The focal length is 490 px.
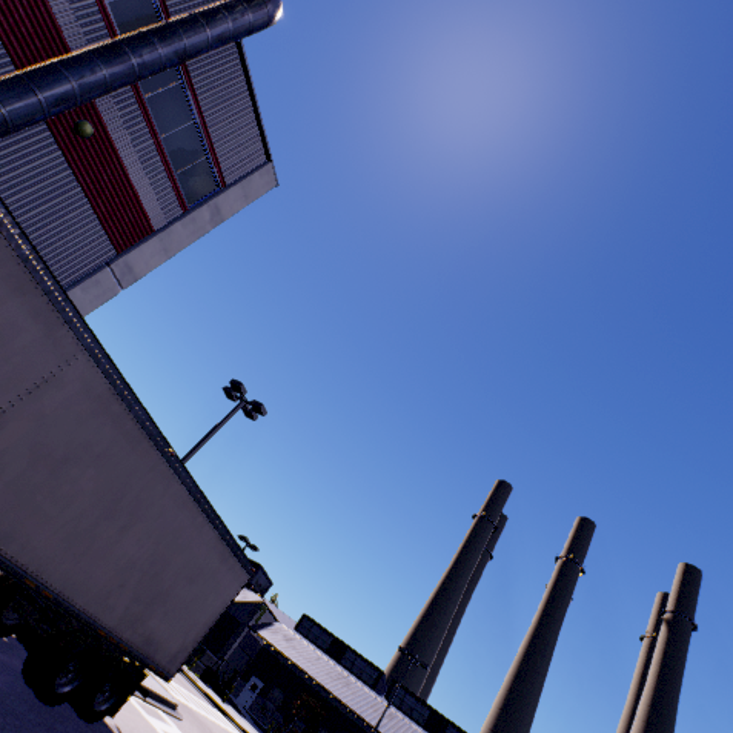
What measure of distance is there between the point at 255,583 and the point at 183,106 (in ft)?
162

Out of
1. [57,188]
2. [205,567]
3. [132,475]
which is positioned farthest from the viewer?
[57,188]

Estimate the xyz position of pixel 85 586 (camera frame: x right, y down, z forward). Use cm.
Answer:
(-470, 364, 808)

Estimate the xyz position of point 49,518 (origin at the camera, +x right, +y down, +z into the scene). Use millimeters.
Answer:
(-4724, 2248, 7192)

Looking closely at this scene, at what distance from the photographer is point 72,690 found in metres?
8.52

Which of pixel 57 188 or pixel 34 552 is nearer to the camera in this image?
pixel 34 552

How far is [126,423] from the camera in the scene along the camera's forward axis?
7.80 m

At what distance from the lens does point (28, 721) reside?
7.03 metres

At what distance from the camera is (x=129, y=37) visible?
458 inches

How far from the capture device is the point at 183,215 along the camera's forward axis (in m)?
16.2

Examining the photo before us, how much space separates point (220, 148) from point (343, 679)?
48.3 metres

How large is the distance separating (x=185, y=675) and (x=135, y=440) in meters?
32.3

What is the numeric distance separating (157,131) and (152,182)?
4.86 ft

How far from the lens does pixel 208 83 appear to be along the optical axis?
1551cm

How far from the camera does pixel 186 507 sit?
9511 millimetres

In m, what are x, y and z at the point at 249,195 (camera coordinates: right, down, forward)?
(-4.44, -6.41, 18.20)

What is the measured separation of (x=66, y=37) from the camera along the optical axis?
11.9 metres

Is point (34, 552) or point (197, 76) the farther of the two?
point (197, 76)

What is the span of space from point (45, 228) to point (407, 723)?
5036 cm

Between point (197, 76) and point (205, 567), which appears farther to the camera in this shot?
point (197, 76)

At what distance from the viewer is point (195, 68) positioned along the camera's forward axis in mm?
14992

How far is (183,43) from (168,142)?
333 centimetres

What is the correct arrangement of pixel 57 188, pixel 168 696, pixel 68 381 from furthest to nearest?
pixel 168 696, pixel 57 188, pixel 68 381
